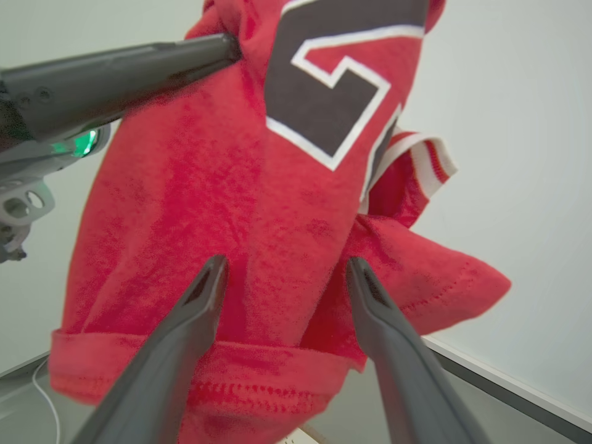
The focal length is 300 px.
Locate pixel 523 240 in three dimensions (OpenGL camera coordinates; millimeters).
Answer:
(409, -33, -532)

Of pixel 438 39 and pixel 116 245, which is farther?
pixel 438 39

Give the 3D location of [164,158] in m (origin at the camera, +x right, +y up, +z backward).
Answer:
(-0.047, 0.022, -0.107)

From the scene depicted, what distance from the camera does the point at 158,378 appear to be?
60mm

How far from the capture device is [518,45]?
0.469 m

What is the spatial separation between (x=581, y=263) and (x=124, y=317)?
25.42 inches

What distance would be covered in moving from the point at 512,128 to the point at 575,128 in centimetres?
8.6

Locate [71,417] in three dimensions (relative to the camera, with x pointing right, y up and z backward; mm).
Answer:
(-422, -366, -508)

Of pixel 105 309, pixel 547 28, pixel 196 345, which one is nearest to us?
pixel 196 345

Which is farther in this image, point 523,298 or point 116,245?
point 523,298

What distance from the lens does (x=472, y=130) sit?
55.2 cm

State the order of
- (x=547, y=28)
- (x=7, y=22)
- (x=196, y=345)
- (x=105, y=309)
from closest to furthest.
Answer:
(x=196, y=345)
(x=105, y=309)
(x=547, y=28)
(x=7, y=22)

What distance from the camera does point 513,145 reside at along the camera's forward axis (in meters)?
0.510

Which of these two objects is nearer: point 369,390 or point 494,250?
point 494,250

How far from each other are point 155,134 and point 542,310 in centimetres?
69.1

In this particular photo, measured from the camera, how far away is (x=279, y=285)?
0.091 m

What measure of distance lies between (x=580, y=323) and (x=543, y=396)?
0.614 feet

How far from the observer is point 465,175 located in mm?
578

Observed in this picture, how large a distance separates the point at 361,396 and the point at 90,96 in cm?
77.2

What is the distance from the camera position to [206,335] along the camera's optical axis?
3.25 inches

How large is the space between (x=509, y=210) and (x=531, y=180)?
61 millimetres

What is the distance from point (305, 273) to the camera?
0.090 meters

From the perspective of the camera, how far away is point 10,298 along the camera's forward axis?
0.574 metres
